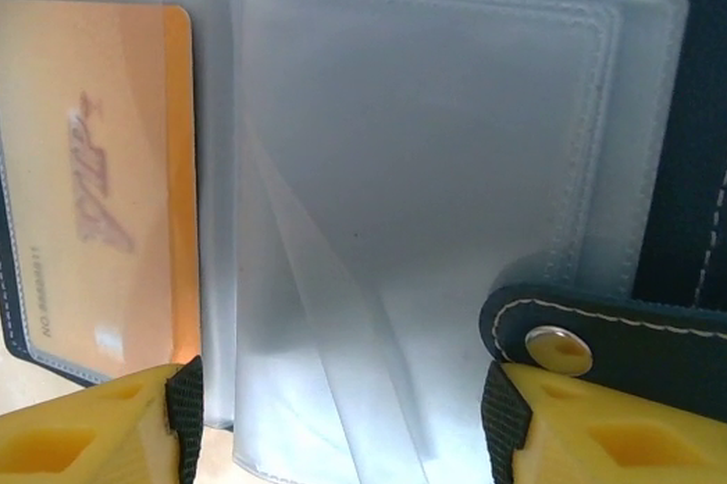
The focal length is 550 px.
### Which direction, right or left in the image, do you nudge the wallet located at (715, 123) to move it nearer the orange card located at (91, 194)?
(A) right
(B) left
B

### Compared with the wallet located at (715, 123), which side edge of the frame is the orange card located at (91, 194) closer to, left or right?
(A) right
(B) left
B

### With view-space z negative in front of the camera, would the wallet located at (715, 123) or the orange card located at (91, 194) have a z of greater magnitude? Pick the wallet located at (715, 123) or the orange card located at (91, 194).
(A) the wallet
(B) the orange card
B

